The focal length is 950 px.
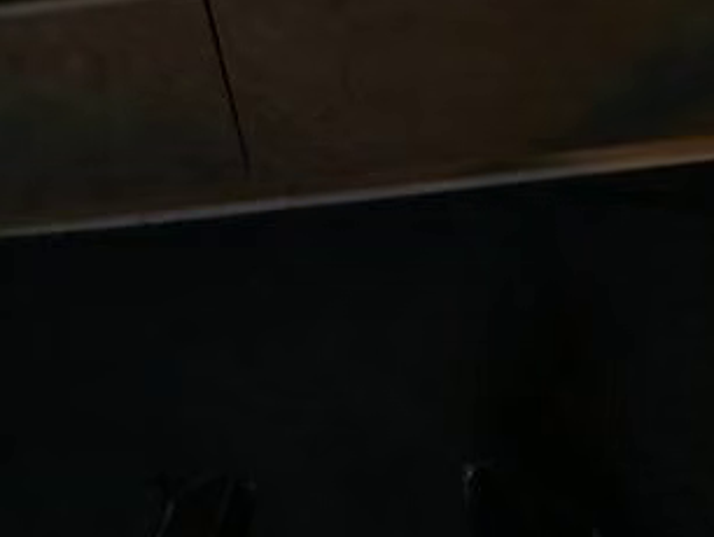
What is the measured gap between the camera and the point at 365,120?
56.7 centimetres

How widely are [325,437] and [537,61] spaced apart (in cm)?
32.1

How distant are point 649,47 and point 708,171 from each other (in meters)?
0.26

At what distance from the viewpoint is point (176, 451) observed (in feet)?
2.30

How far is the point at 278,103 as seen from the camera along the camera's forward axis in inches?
20.92

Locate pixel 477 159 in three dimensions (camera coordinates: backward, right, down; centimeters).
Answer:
(-65.7, 8.2, -7.4)

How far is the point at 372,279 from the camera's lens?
73.3cm

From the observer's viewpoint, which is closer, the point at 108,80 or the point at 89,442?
the point at 108,80

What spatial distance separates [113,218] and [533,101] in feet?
1.13

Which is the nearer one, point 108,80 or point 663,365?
point 108,80

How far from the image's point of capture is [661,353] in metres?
0.71

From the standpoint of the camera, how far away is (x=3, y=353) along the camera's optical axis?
0.72m

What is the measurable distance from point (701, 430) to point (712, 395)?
2.8 centimetres

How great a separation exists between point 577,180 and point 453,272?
121 millimetres

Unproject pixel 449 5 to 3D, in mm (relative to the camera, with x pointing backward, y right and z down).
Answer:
(-453, 43, -123)

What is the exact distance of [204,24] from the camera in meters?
0.44

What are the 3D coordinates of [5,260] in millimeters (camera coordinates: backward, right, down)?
(-740, -280, -7)

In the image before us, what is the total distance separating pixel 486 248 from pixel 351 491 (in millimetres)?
213

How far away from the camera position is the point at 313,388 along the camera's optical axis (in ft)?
2.33

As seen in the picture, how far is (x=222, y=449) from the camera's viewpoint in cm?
69.9

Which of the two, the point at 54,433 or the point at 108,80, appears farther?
the point at 54,433
